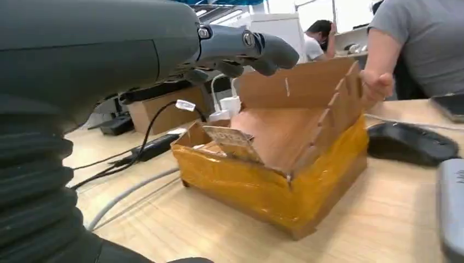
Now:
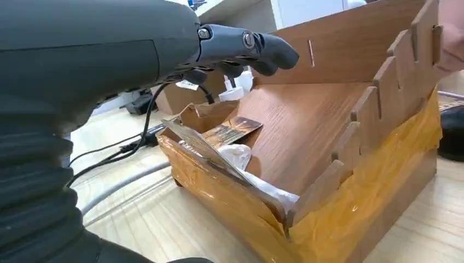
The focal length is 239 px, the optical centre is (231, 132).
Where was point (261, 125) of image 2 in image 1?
[253, 137]
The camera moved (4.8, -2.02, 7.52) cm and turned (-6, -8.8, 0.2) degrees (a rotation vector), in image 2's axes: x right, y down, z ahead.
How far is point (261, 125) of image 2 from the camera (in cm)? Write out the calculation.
In image 1: (253, 137)
Lens distortion: small
Corrected for the turn = (253, 137) rotated by (6, 8.8, -0.2) degrees = (291, 112)
Shift in x = 291 - 261 = 30 px
Pixels from centre = 291 - 231 = 60 px
Depth = (focal length * move right - pixels from centre * move ahead) / shift = (239 * 4.8 - 60 * 7.52) / 30 = (1147.2 - 451.2) / 30 = 696 / 30 = 23.2 cm
